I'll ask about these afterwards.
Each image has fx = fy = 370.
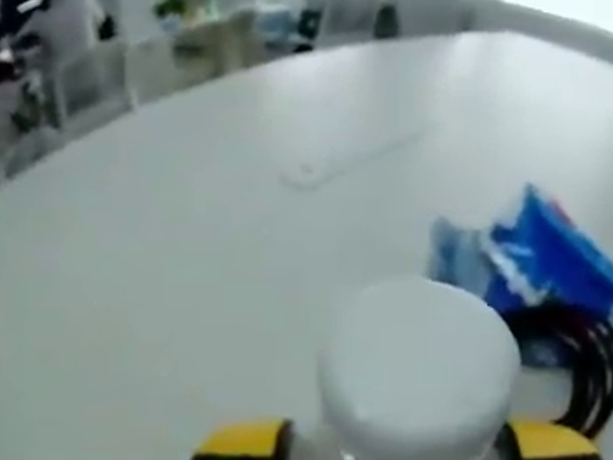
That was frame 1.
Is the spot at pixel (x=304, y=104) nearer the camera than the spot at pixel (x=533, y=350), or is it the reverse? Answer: Pretty sure it's the spot at pixel (x=533, y=350).
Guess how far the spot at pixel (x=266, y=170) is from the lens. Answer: Roughly 46.4 centimeters.
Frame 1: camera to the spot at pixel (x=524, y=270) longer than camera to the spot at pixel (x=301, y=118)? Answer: no
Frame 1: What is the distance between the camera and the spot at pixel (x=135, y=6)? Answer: 421.0 centimeters.
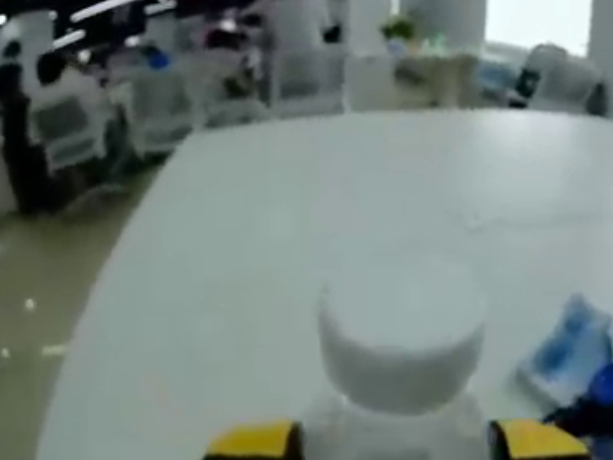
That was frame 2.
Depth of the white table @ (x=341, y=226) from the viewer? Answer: About 43.7 centimeters from the camera.
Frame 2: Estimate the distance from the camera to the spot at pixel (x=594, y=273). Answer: The camera is 30.5 centimeters from the spot at pixel (x=594, y=273).
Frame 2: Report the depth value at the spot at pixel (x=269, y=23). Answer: Around 219.2 centimeters.
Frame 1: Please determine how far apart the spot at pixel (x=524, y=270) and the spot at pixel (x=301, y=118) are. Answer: Around 44.6 centimeters, point to point.
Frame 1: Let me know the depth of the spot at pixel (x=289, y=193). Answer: Depth: 41.7 centimeters.
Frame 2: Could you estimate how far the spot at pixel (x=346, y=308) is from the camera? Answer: Looks like 6.5 centimeters.
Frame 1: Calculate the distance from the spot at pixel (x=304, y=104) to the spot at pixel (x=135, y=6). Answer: roughly 531.1 centimeters
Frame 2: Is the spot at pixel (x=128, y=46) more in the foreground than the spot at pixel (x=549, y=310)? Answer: no
